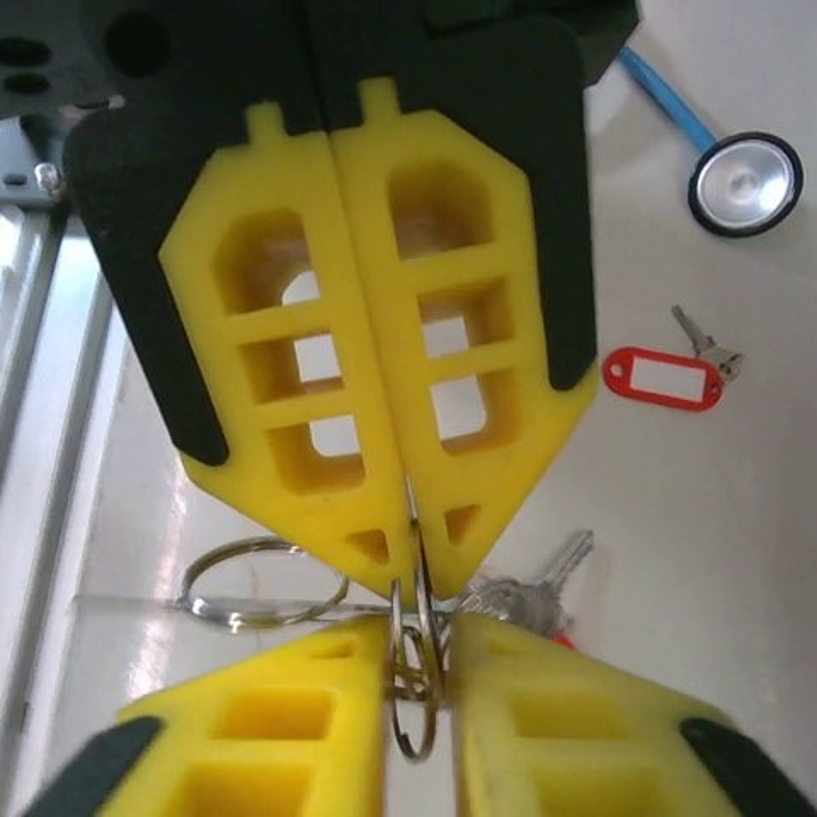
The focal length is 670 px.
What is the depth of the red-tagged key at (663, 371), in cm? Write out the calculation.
Physical size ≈ 2.1 cm
Endpoints: (658, 403), (667, 354)
Apparent size = √((667 - 658)² + (403 - 354)²) = 50 px
Distance = focal length × physical size / apparent size = 670 × 2.1 / 50 = 28.1 cm
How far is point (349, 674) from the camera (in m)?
0.07
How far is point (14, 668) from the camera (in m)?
0.25
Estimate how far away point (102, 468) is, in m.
0.27
